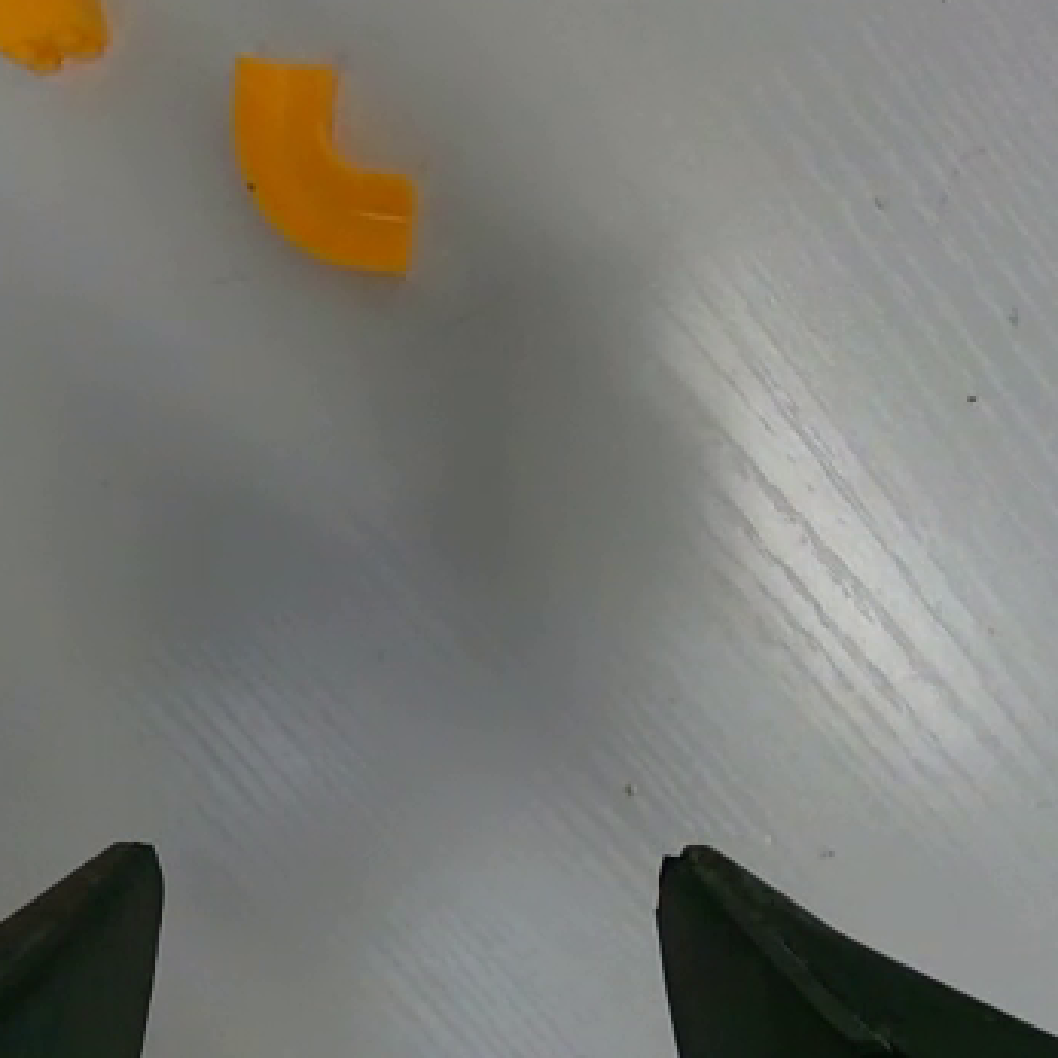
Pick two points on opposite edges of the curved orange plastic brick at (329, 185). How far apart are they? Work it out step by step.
Physical size ≈ 4.3 cm
Endpoints: (239, 59), (391, 272)
Size in pixels = sqrt((391 - 239)^2 + (272 - 59)^2) = 262 px
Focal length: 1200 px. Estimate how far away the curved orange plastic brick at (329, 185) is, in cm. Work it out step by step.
Distance from the camera = focal length * physical size / size in pixels = 1200 * 4.3 / 262 = 19.7 cm
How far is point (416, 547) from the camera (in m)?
0.228
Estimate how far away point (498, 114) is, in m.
0.205
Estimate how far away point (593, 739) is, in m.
0.234
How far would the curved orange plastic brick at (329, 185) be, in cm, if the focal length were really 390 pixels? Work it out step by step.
Distance from the camera = focal length * physical size / size in pixels = 390 * 4.3 / 262 = 6.4 cm
